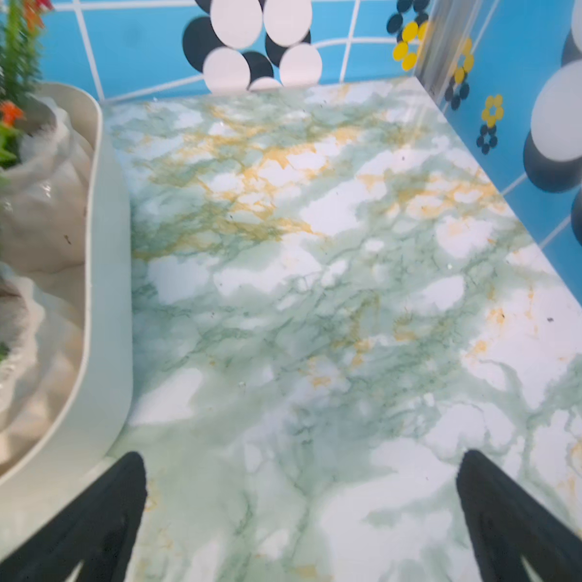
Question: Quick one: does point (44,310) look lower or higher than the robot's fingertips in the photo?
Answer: higher

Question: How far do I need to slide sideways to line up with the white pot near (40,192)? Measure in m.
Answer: 0.158 metres to the left

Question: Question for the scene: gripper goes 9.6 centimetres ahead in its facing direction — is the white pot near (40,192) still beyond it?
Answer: yes

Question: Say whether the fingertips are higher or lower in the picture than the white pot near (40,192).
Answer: lower

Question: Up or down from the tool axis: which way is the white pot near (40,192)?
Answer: up

